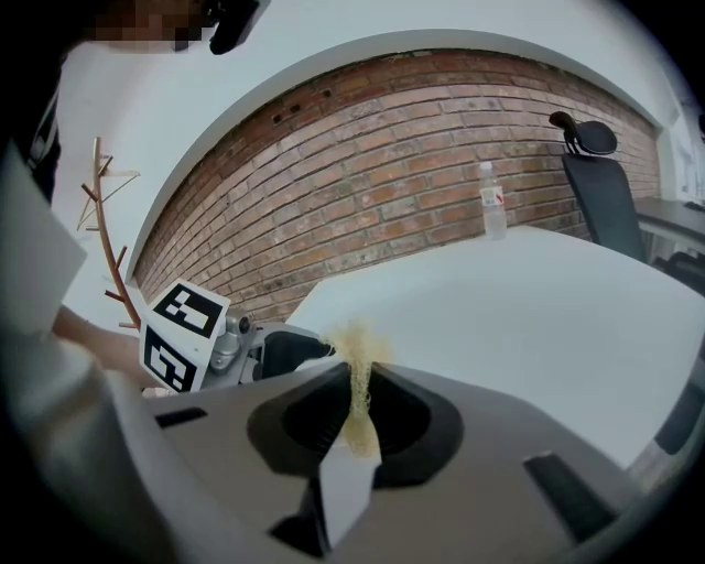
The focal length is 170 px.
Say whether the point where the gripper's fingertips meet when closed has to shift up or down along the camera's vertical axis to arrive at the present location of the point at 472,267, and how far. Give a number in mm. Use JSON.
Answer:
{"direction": "up", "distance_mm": 84}

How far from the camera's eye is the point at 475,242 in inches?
17.63

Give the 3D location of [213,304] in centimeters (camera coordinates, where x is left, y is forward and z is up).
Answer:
(14.0, 13.1, -2.3)

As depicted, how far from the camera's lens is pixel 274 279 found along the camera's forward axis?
2.164ft

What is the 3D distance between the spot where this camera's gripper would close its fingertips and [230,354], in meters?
0.104

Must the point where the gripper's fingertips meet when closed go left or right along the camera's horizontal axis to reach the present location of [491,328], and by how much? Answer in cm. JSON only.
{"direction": "right", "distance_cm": 18.1}

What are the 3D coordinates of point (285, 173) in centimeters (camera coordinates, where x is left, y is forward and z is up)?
(25.0, 49.3, 37.6)

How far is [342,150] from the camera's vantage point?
0.446 meters

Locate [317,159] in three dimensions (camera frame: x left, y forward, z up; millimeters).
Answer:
(130, 464, 400)

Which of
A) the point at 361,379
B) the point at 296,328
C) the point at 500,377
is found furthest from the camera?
the point at 296,328

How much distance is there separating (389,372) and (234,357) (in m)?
0.130

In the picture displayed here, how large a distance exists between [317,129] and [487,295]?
65.5 cm

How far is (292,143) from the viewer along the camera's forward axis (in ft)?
1.473

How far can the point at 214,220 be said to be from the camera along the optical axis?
594 mm

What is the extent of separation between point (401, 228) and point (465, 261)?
23.2 cm

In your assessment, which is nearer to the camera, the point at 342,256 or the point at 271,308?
the point at 342,256

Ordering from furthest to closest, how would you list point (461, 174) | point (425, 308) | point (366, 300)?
point (461, 174)
point (366, 300)
point (425, 308)

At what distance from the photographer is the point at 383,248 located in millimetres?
552

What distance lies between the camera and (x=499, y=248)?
0.359 m

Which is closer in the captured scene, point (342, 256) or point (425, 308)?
point (425, 308)

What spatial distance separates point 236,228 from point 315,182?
0.403 m

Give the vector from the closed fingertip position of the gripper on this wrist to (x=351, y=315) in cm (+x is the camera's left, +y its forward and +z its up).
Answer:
(0.4, 23.2, -1.9)

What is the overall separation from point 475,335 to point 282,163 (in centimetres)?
70.1

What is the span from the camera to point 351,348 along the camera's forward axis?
11.3 centimetres

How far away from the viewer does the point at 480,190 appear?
38.4 centimetres

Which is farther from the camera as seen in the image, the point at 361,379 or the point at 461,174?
the point at 461,174

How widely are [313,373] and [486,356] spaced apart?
0.183 m
